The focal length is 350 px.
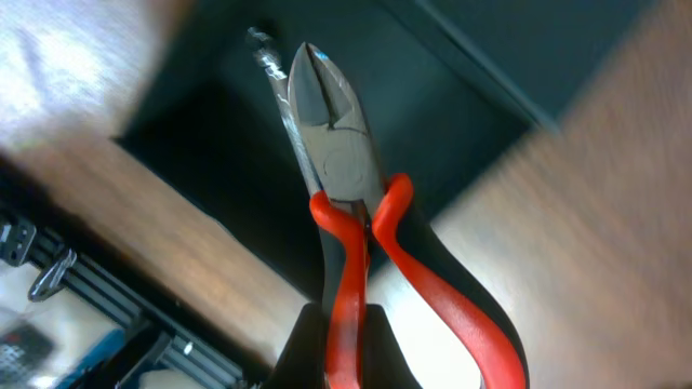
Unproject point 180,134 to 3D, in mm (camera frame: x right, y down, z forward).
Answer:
(-133, -48, 285)

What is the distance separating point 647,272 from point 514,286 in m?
0.10

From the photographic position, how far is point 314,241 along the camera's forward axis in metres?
0.30

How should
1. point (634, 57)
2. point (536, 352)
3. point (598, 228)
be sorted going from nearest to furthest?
point (634, 57) → point (598, 228) → point (536, 352)

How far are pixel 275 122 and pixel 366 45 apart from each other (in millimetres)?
94

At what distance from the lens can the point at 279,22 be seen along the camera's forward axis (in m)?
0.26

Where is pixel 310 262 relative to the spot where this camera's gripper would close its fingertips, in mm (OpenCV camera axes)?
(-25, 19, 180)

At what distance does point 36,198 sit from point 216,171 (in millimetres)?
236

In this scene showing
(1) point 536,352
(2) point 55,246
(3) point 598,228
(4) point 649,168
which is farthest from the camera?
(2) point 55,246

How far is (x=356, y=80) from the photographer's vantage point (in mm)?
269

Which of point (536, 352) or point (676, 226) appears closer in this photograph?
point (676, 226)

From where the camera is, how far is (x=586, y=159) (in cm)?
26.0

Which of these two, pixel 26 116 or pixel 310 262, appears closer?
pixel 310 262

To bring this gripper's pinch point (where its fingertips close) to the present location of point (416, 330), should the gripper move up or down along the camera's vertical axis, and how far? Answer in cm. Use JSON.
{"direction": "down", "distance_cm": 9.7}

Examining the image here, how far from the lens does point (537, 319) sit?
12.18 inches

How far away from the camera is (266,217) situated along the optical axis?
28.5cm

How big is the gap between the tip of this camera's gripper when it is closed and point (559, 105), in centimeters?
16.3

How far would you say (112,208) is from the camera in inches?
13.80

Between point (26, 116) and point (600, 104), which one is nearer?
point (600, 104)

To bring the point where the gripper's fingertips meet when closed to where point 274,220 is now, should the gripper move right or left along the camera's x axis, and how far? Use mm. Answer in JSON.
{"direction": "left", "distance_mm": 56}

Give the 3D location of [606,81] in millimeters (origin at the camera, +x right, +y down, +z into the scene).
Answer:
(183, -78, 241)

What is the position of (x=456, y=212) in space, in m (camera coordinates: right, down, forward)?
(0.095, 0.016, 0.291)

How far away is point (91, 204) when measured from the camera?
35.4 cm

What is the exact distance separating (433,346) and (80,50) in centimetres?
41.8

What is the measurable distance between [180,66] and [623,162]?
1.065 feet

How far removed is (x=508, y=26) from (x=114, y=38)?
30.4 cm

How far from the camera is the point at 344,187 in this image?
0.260 feet
